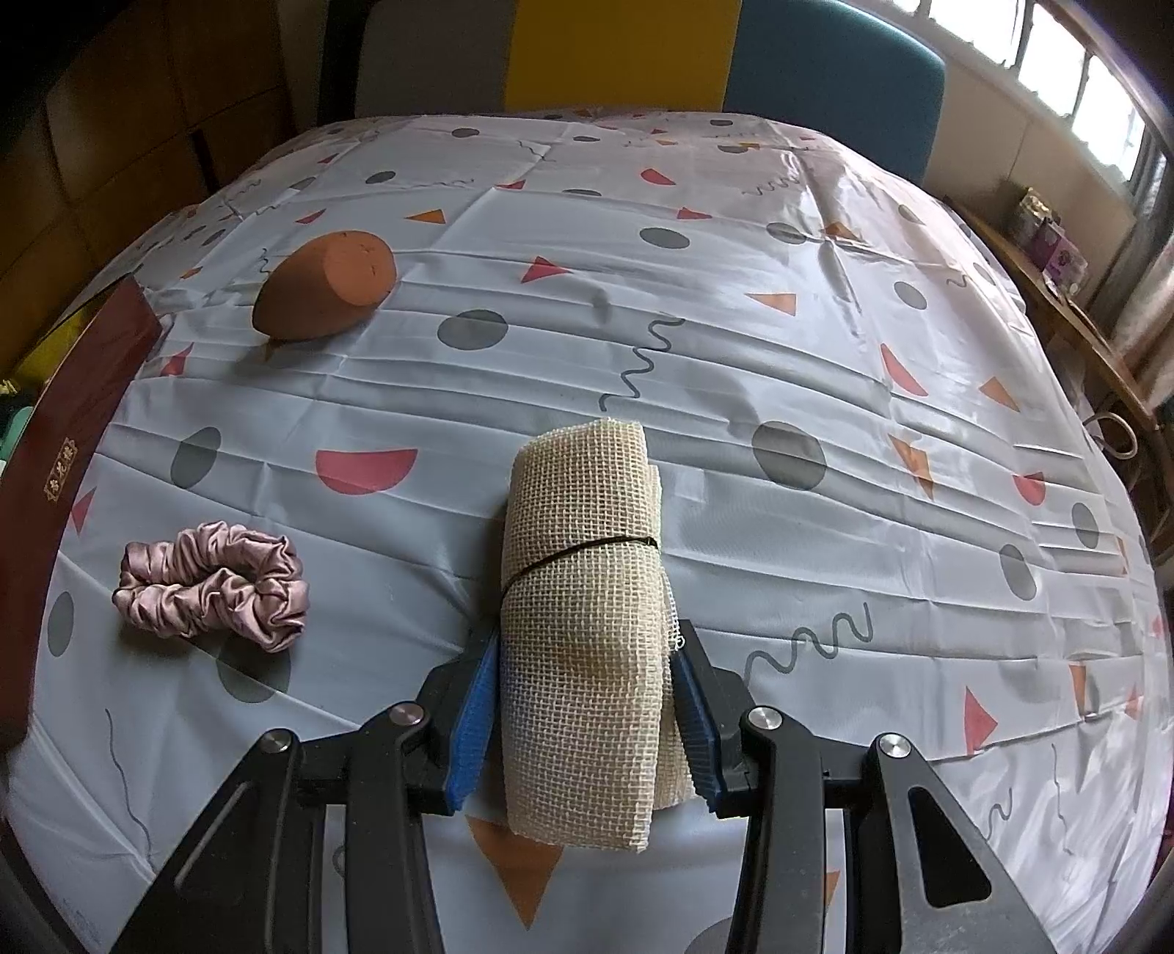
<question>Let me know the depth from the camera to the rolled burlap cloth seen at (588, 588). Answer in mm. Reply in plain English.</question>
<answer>Looking through the camera, the rolled burlap cloth seen at (588, 588) is about 96 mm away.</answer>
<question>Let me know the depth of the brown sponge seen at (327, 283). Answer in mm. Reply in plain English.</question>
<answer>Looking through the camera, the brown sponge seen at (327, 283) is about 148 mm away.</answer>
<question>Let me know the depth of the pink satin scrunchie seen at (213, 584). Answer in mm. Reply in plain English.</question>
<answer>Looking through the camera, the pink satin scrunchie seen at (213, 584) is about 100 mm away.</answer>
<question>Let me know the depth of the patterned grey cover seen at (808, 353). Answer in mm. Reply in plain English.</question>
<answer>Looking through the camera, the patterned grey cover seen at (808, 353) is about 187 mm away.</answer>
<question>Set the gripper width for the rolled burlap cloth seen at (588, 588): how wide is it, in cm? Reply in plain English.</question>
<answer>The width across the rolled burlap cloth seen at (588, 588) works out to 4.1 cm.</answer>
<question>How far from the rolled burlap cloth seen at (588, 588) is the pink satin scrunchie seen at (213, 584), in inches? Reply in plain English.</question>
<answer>Straight-line distance, the pink satin scrunchie seen at (213, 584) to the rolled burlap cloth seen at (588, 588): 4.4 in.</answer>
